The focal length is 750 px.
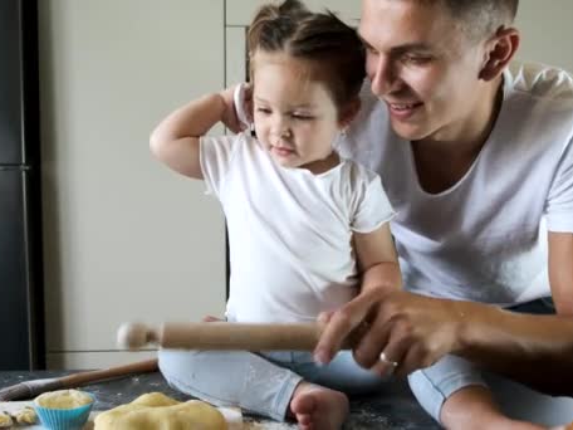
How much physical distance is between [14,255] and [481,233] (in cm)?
132

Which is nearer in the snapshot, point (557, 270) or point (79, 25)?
point (557, 270)

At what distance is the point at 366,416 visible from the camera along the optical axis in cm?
113

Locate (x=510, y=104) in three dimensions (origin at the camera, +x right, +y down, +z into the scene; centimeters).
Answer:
(36, -18, 121)

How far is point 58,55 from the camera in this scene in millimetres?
2046

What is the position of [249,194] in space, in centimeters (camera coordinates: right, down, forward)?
(-6, -4, 128)

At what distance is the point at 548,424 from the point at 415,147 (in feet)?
1.57

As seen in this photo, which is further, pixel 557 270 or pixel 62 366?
pixel 62 366

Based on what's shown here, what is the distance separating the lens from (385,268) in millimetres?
1231

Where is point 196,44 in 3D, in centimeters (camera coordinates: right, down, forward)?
(-25, -47, 207)

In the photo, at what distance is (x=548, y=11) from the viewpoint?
2.20 m

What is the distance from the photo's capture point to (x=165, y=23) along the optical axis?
6.75 feet

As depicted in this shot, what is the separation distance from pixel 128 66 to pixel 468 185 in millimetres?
1169

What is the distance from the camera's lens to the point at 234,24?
2062 millimetres

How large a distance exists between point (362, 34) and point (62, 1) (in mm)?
1256

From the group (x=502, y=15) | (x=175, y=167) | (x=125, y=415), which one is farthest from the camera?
(x=175, y=167)

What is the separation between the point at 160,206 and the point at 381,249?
987 millimetres

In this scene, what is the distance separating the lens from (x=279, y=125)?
1.16 metres

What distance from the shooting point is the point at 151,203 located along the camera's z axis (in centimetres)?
209

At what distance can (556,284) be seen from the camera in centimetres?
114

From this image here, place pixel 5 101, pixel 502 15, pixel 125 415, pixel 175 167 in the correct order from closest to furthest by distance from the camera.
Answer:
pixel 125 415 → pixel 502 15 → pixel 175 167 → pixel 5 101

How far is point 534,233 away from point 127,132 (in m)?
1.21

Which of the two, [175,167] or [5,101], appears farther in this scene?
[5,101]
